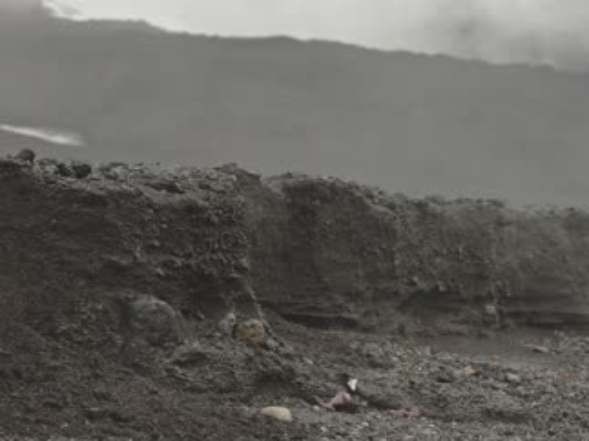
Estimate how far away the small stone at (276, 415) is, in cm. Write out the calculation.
Edge pixels: (259, 410), (292, 415)
Real span ≈ 23.9 cm
Apparent span = √((292 − 259)² + (415 − 410)²) = 33 px
Focal length ≈ 1140 px
Distance = focal length × real span ÷ apparent span = 1140 × 23.9 ÷ 33 = 825.6 cm
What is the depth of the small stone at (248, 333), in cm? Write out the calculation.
Edge pixels: (233, 333), (268, 333)
Real span ≈ 26.9 cm
Apparent span = 268 − 233 = 35 px
Distance = focal length × real span ÷ apparent span = 1140 × 26.9 ÷ 35 = 876.2 cm
